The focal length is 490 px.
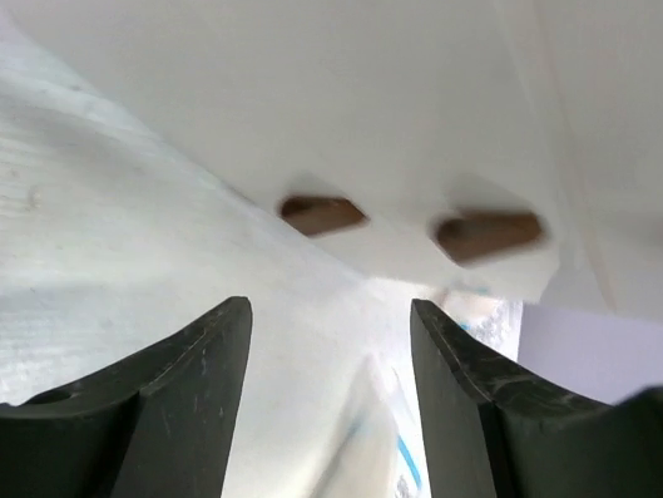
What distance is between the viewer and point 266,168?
0.200 metres

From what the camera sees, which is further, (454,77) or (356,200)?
(356,200)

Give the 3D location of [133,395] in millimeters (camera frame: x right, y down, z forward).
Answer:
(-31, 23, 77)

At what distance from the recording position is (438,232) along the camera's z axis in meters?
0.180

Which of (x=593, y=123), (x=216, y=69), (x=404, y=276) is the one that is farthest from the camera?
(x=404, y=276)

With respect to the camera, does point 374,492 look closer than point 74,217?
No

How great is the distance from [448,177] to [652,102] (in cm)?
6.6

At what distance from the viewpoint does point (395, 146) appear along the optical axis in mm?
149

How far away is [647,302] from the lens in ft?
0.667

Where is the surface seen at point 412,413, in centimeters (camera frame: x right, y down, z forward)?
(6.8, 13.7, 40.6)

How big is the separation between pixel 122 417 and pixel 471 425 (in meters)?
0.052

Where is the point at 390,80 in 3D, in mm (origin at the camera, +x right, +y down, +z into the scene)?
(15, -41, 121)

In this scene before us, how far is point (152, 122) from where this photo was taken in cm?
19.2

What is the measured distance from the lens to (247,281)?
0.250m

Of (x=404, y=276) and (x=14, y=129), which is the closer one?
(x=14, y=129)

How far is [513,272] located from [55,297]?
18.8 cm

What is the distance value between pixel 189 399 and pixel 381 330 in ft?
0.891

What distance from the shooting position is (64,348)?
18.1 cm

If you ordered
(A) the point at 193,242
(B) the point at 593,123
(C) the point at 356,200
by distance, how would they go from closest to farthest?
1. (B) the point at 593,123
2. (C) the point at 356,200
3. (A) the point at 193,242

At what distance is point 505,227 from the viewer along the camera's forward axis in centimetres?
16.4

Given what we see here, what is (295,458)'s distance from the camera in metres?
0.294

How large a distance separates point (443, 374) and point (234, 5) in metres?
0.095

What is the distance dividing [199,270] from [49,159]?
0.253 ft
